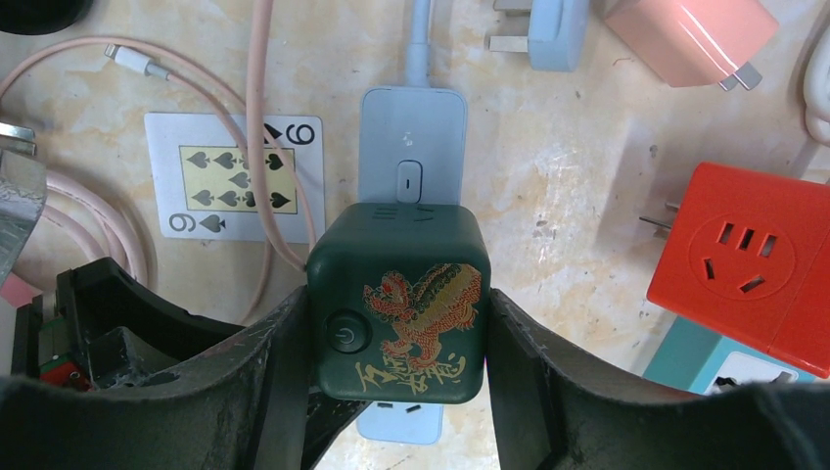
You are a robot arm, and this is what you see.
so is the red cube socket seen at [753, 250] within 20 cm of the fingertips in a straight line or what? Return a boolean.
true
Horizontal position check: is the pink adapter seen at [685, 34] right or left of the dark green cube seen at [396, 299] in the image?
right
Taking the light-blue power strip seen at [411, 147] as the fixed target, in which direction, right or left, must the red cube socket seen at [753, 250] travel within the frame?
left
